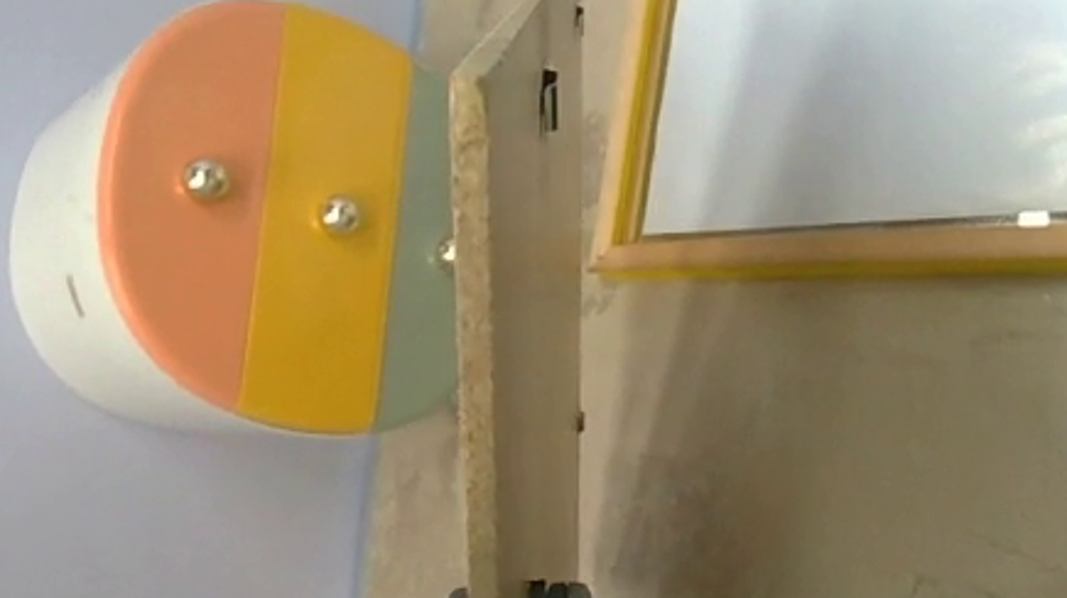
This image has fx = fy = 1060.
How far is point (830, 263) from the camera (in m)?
0.498
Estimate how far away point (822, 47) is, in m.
0.522
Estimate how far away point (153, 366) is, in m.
0.517
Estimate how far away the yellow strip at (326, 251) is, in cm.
58.3
